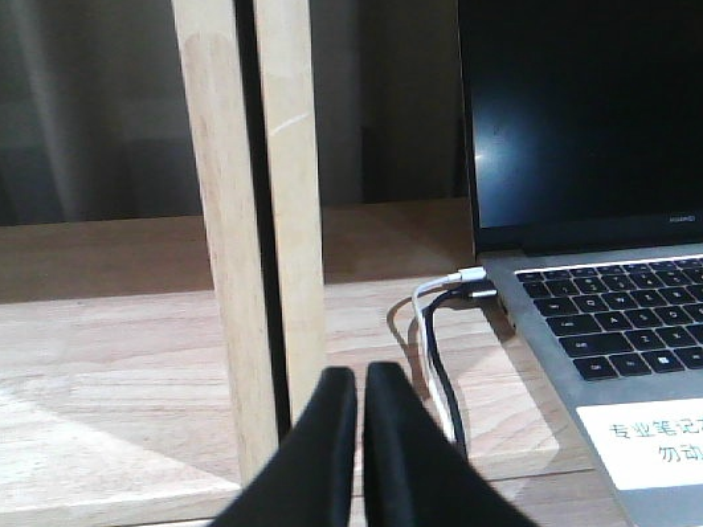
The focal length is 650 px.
The spot at pixel <456, 329> has a depth from the camera of 40.2cm.
Seen from the camera, the spot at pixel <548, 299> lies at a depth of 40.3cm.
The spot at pixel <505, 89> is at a depth of 44.2cm.
The depth of the spot at pixel <523, 174> is 45.1cm.
From the lens, the spot at pixel <240, 223> is about 23.6cm away.
Checking the spot at pixel <39, 323> against the spot at pixel <588, 491>, the one with less depth is the spot at pixel <588, 491>.
distance from the spot at pixel <39, 323> to the spot at pixel <505, 89> is roughly 34.1cm
The segment joining the spot at pixel <588, 491> and the spot at pixel <456, 329> has a length of 11.9cm.
